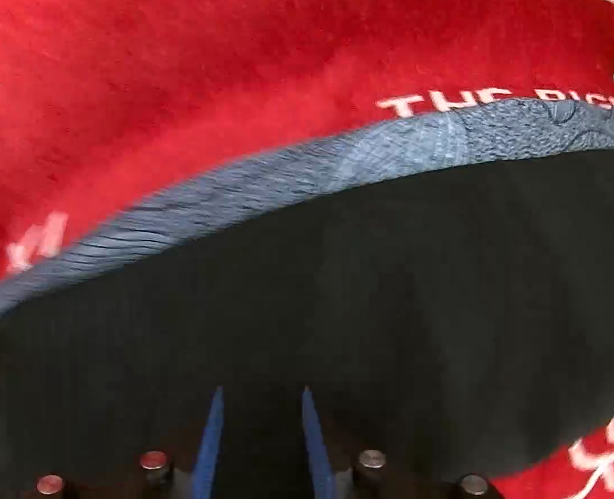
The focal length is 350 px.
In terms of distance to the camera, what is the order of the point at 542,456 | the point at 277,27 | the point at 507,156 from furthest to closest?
1. the point at 277,27
2. the point at 507,156
3. the point at 542,456

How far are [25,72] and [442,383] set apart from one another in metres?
0.276

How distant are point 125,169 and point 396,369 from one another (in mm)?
224

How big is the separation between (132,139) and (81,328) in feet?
0.468

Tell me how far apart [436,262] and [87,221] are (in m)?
0.232

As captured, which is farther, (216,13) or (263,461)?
(216,13)

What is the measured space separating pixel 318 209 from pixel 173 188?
0.071m

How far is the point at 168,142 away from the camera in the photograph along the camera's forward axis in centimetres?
22.6

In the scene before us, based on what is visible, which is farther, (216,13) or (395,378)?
(216,13)

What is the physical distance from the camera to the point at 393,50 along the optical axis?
208 mm

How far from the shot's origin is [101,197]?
22.6cm

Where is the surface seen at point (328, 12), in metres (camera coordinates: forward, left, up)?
(0.178, -0.018, 0.147)

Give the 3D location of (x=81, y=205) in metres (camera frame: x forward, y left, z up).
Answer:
(0.231, 0.172, 0.041)

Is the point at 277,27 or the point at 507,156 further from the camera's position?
the point at 277,27

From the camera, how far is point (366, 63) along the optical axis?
0.212m

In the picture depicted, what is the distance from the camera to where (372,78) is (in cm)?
21.0

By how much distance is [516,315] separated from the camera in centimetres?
12.3

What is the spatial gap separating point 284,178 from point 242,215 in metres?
0.026

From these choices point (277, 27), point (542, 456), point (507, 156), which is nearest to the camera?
point (542, 456)

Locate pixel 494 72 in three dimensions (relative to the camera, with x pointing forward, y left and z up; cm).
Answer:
(19.8, -13.4, 12.9)

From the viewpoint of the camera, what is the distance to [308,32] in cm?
18.9

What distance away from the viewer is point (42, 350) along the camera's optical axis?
16.1 centimetres

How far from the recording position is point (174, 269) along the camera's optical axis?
162mm
